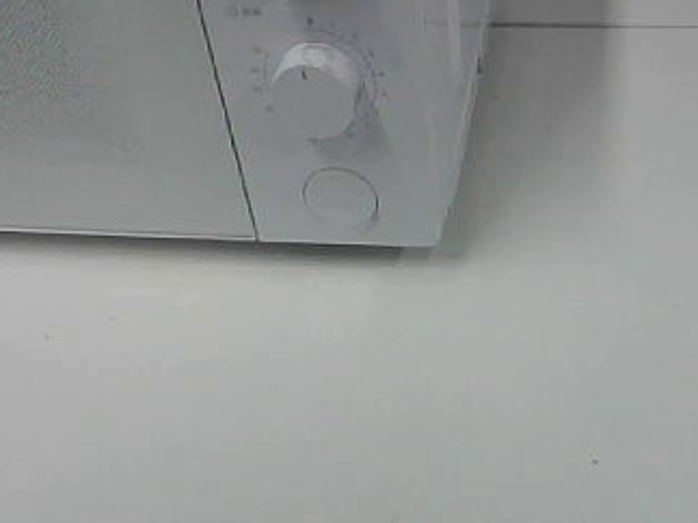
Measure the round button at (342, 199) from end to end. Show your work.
Real span ≈ 3.4 cm
Edges: (305, 199), (377, 199)
Span in the image = 377 - 305 = 72 px
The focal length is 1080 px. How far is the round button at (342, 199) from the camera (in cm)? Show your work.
Distance from the camera = focal length × real span / span in the image = 1080 × 3.4 / 72 = 51.0 cm
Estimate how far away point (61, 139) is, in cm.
50.1
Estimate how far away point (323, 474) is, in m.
0.45
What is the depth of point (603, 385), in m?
0.48
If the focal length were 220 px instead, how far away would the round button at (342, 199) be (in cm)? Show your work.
Distance from the camera = focal length × real span / span in the image = 220 × 3.4 / 72 = 10.4 cm
